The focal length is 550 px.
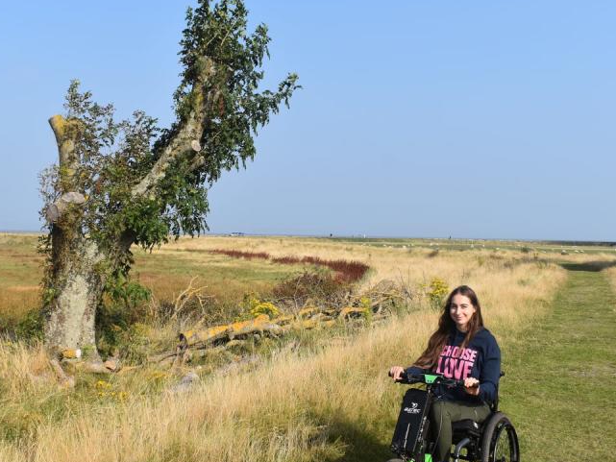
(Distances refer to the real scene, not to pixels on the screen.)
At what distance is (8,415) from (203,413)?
2.96 meters

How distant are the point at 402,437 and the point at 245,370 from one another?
5.23 metres

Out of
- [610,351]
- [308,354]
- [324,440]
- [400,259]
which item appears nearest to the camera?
[324,440]

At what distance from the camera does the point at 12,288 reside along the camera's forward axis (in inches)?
874

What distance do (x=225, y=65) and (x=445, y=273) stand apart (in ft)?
80.3

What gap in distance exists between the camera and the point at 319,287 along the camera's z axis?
2208 cm

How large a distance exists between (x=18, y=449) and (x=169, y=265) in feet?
117

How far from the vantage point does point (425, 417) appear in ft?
13.9

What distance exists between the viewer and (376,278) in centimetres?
2823

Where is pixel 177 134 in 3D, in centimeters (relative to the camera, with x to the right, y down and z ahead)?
(-256, -188, 1069)

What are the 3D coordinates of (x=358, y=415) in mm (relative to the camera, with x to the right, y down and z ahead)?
(630, 2319, 6949)

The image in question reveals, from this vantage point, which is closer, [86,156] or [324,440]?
[324,440]

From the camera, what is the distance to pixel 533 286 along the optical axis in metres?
24.8

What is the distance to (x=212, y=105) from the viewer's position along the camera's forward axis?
10766 mm

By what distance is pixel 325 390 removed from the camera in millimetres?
7247

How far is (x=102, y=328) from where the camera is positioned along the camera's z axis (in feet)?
36.4

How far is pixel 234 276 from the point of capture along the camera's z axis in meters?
32.1

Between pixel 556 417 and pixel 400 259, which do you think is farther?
pixel 400 259

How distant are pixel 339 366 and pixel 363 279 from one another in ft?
64.1

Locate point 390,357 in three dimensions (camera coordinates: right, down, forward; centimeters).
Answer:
(141, 220, 967)

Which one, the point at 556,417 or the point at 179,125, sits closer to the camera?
the point at 556,417

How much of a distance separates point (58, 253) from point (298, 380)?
5144 mm

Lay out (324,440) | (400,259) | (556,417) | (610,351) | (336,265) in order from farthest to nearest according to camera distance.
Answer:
(400,259) > (336,265) > (610,351) > (556,417) > (324,440)
